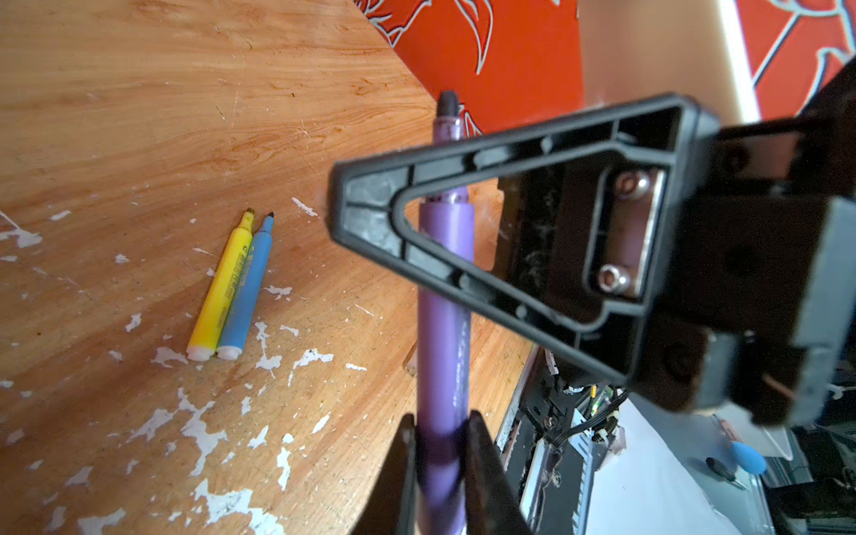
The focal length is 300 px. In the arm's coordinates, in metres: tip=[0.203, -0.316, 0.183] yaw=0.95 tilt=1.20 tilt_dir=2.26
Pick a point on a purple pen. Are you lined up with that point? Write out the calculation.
Purple pen: pixel (442, 357)
Going straight down, the gripper lands at: (432, 431)
Gap right in the image ≈ -0.012 m, ignoring height (the point only appears right of the landing spot because of the viewpoint)
Gap up in the image ≈ 0.011 m
Image right, in the arm's axes = (cos(yaw), sin(yaw)) = (cos(0.95), sin(0.95)) = (0.582, 0.813)
Image up, in the arm's axes = (-sin(yaw), cos(yaw)) = (-0.813, 0.582)
Move = gap right × image right + gap up × image up = -0.012 × (0.582, 0.813) + 0.011 × (-0.813, 0.582) = (-0.016, -0.003) m
New position = tip + move = (0.203, -0.316) + (-0.016, -0.003) = (0.187, -0.319) m
Distance to move = √((-0.016)² + (-0.003)²) = 0.016 m
Lined up (within 0.02 m)? 0.016 < 0.02, so yes
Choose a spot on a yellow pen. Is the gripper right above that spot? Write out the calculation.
Yellow pen: pixel (221, 287)
Going straight down, the gripper lands at: (432, 431)
Gap right in the image ≈ -0.085 m
Gap up in the image ≈ 0.102 m
Image right, in the arm's axes = (cos(yaw), sin(yaw)) = (cos(0.95), sin(0.95)) = (0.582, 0.813)
Image up, in the arm's axes = (-sin(yaw), cos(yaw)) = (-0.813, 0.582)
Move = gap right × image right + gap up × image up = -0.085 × (0.582, 0.813) + 0.102 × (-0.813, 0.582) = (-0.132, -0.010) m
New position = tip + move = (0.203, -0.316) + (-0.132, -0.010) = (0.071, -0.326) m
Distance to move = √((-0.132)² + (-0.010)²) = 0.132 m
Lined up (within 0.02 m)? 0.132 ≥ 0.02, so no
